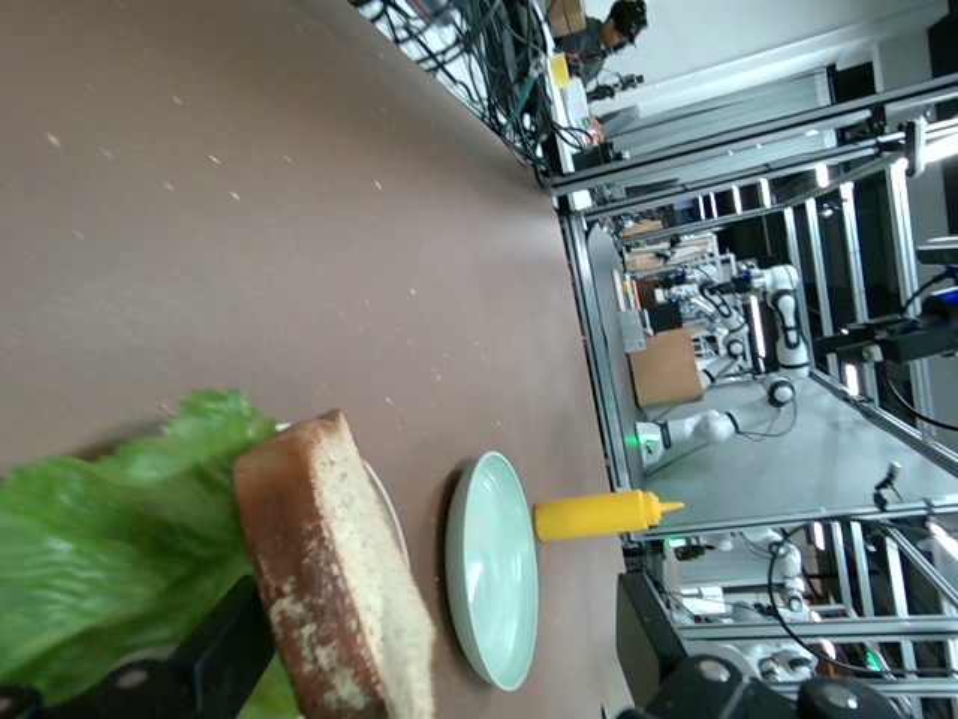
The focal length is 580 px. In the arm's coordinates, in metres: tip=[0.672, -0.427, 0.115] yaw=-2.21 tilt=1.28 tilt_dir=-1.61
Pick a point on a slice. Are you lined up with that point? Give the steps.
Slice: at (351, 622)
Where the gripper would land if lowered straight down: (413, 587)
Error right in the image ~ -0.047 m
Error up in the image ~ -0.012 m
Image right, in the arm's axes = (cos(yaw), sin(yaw)) = (cos(-2.21), sin(-2.21)) = (-0.597, -0.803)
Image up, in the arm's axes = (-sin(yaw), cos(yaw)) = (0.803, -0.597)
Move = error right * image right + error up * image up = -0.047 * (-0.597, -0.803) + (-0.012) * (0.803, -0.597) = (0.018, 0.045) m
New position = tip + move = (0.672, -0.427) + (0.018, 0.045) = (0.690, -0.382) m
Length of the move = sqrt(0.018**2 + 0.045**2) = 0.048 m
Lined up (within 0.02 m)? 0.048 >= 0.02, so no
